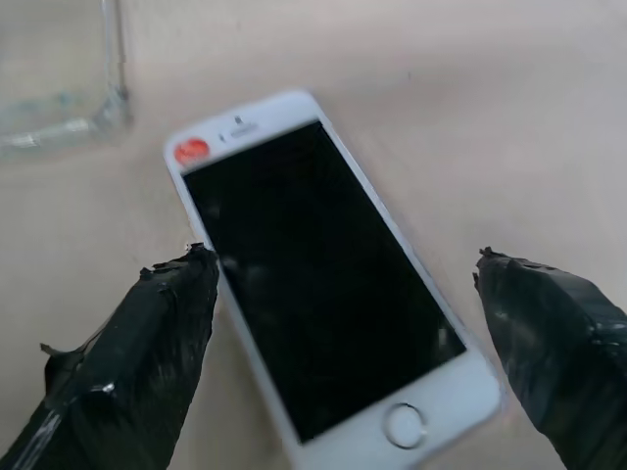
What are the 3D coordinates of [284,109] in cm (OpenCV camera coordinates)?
(-0.9, -4.5, 14.0)

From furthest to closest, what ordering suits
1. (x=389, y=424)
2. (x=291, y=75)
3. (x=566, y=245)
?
(x=291, y=75), (x=566, y=245), (x=389, y=424)

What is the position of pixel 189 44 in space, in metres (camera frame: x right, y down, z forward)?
(-0.049, -0.078, 0.158)

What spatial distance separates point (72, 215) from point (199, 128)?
0.051 m

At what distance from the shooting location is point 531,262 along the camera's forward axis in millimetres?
83

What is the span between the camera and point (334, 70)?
0.150 meters

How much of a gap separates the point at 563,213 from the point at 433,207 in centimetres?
4.1

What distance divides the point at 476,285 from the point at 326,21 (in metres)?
0.123

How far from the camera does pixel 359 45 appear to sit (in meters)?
0.155

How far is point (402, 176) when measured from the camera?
12.9cm

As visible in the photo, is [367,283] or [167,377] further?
[367,283]

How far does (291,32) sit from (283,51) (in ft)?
0.037

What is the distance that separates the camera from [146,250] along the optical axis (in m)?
0.120

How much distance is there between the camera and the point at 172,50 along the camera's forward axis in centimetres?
15.7

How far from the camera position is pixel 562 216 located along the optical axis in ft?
0.397

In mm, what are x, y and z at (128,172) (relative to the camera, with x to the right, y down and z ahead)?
(-62, -21, 133)

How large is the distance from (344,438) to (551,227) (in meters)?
0.088

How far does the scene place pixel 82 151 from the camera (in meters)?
0.137

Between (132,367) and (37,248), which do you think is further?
(37,248)

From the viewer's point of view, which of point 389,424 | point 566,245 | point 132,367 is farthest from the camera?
point 566,245

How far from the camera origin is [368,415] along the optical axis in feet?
0.313

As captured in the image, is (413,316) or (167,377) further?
(413,316)

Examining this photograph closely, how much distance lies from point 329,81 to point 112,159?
0.276 ft
